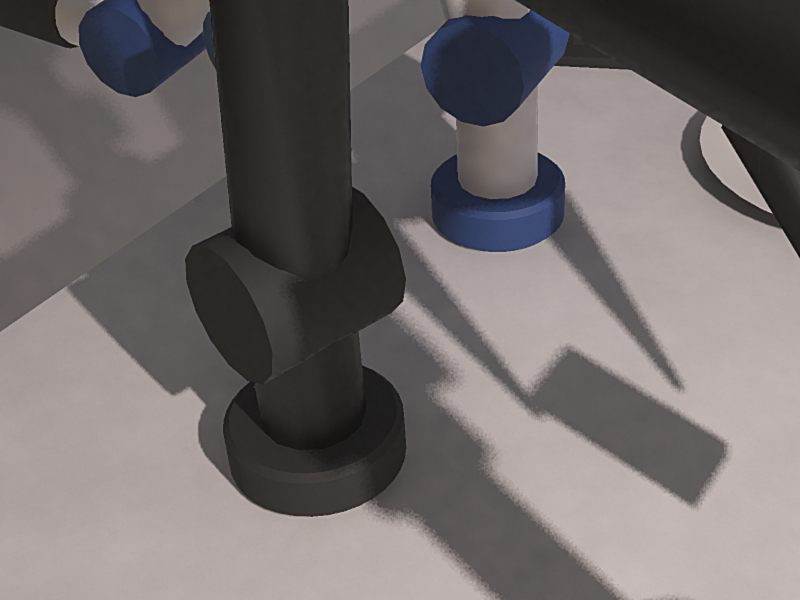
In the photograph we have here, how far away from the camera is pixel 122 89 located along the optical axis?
3.330ft

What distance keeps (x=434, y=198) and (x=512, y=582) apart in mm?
337

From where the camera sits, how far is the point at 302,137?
606 millimetres

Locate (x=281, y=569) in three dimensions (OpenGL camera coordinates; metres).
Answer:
(-0.066, -0.149, -0.718)

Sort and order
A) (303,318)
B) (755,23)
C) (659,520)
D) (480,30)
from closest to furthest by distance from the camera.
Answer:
(755,23) → (303,318) → (659,520) → (480,30)

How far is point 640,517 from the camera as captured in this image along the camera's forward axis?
0.734 m

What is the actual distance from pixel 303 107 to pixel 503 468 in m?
0.278

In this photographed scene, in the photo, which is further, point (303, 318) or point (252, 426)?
point (252, 426)

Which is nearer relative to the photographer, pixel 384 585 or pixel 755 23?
pixel 755 23

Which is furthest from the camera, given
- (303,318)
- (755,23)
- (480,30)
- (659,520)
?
(480,30)

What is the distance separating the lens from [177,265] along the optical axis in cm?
95.0

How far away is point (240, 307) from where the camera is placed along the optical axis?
0.666 metres

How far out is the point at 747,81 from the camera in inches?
13.75

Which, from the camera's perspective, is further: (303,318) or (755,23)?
(303,318)

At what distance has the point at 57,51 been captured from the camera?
130.26 inches

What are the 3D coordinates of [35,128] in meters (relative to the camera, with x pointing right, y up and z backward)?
(-0.842, 0.396, -3.003)

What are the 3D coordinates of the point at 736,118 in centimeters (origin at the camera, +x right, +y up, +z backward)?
(9.4, 5.1, -36.2)

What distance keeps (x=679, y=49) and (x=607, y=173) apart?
2.157 ft

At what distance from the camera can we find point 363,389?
754mm

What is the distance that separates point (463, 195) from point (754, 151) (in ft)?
1.406

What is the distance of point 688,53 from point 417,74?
0.812 m

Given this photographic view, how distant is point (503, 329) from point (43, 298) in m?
1.780

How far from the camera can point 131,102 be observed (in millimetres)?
3076
